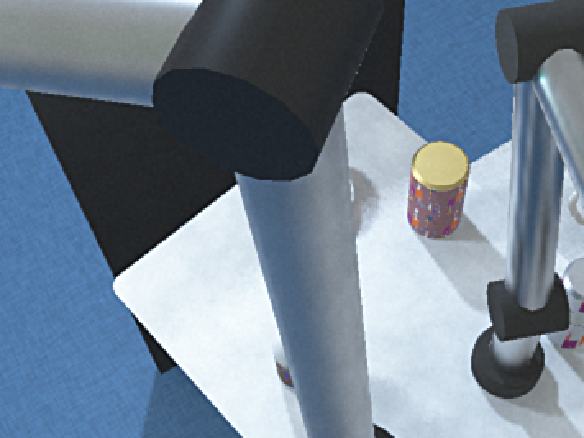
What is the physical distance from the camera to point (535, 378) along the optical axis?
1082mm

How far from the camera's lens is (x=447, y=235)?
1202 mm

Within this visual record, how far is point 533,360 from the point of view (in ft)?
3.578

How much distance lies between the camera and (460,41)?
251.6cm

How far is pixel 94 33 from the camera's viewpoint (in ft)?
1.462

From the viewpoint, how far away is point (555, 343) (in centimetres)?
112.8

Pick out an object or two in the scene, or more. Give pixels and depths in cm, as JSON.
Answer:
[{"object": "can", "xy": [437, 189], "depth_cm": 110.5}]

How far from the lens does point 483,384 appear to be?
3.612 feet

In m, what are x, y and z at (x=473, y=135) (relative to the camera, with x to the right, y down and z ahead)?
(0.434, -0.201, 2.377)

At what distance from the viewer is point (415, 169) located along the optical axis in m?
1.115

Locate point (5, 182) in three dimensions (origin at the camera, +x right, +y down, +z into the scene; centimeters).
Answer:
(-69.0, -8.7, 238.1)

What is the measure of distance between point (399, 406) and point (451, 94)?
4.761 feet
